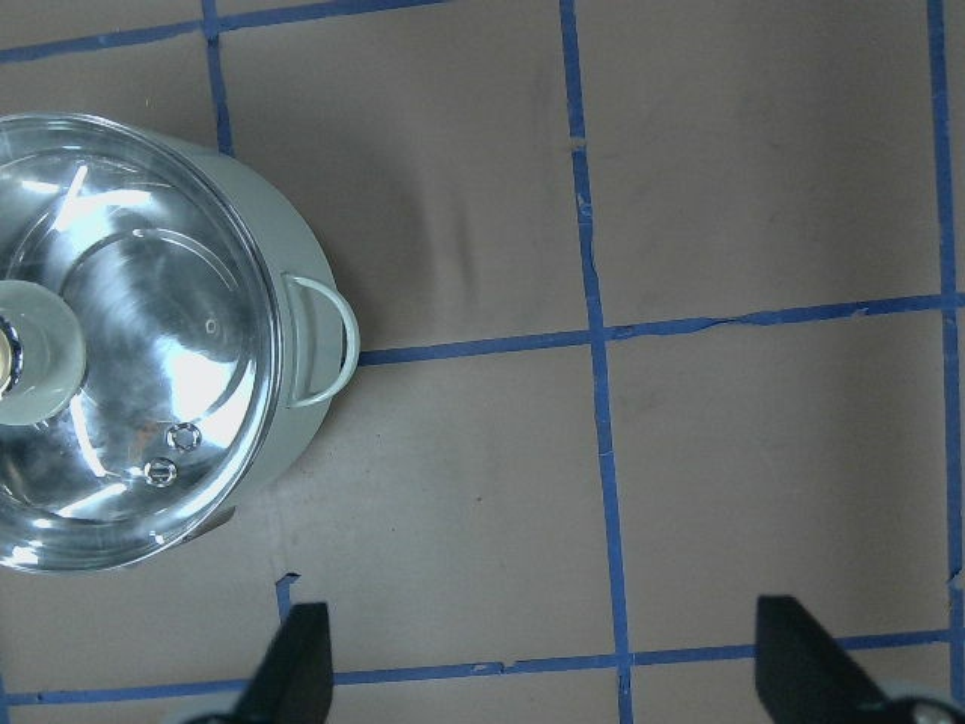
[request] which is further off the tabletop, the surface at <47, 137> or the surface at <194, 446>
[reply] The surface at <47, 137>.
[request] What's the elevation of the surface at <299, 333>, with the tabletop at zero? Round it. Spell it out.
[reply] Twelve centimetres.
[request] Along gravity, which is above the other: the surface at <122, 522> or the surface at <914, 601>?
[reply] The surface at <122, 522>.
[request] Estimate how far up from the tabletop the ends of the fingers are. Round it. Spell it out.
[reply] Thirty-three centimetres.
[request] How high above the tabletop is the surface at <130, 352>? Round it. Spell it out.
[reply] Four centimetres.
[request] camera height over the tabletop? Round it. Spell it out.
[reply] Forty-nine centimetres.
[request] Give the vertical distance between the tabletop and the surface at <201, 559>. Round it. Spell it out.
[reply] Zero centimetres.
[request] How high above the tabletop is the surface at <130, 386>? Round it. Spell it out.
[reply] Four centimetres.
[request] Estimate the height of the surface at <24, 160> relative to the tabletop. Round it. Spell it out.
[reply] Twelve centimetres.
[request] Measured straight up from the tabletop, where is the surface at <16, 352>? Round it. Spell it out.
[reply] Nineteen centimetres.
